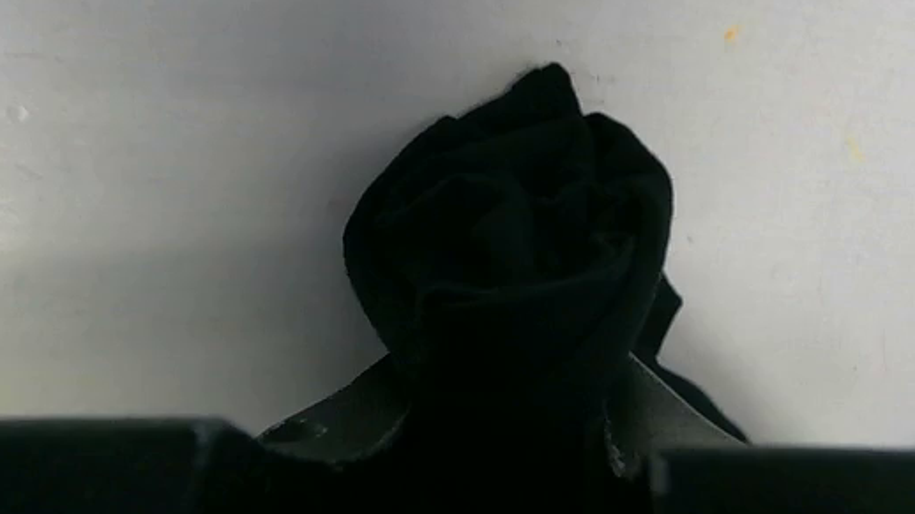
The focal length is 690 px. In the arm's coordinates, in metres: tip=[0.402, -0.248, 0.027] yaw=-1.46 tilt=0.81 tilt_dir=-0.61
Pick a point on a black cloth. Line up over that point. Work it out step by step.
Black cloth: at (504, 248)
Spot straight below the gripper: (497, 286)
Offset right in the picture ≈ -0.015 m
Offset up in the picture ≈ 0.021 m
Picture right, in the arm's axes = (cos(yaw), sin(yaw)) = (cos(-1.46), sin(-1.46)) = (0.111, -0.994)
Picture up, in the arm's axes = (-sin(yaw), cos(yaw)) = (0.994, 0.111)
Move = offset right * picture right + offset up * picture up = -0.015 * (0.111, -0.994) + 0.021 * (0.994, 0.111) = (0.019, 0.017) m
Goal = tip + move = (0.402, -0.248) + (0.019, 0.017) = (0.421, -0.231) m
Distance to move = sqrt(0.019^2 + 0.017^2) = 0.025 m
Lined up to begin with (within 0.02 m)? 0.025 >= 0.02, so no
